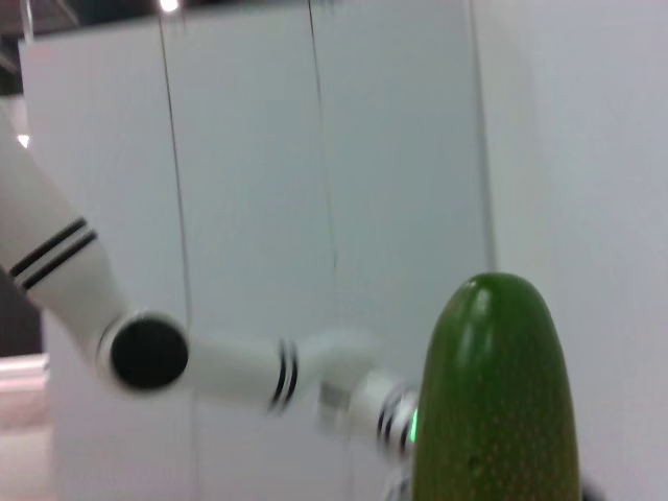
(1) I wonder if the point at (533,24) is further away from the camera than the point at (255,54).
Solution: no
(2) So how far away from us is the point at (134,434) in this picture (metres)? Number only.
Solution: 1.48
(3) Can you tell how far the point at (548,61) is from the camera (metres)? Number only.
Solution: 0.98
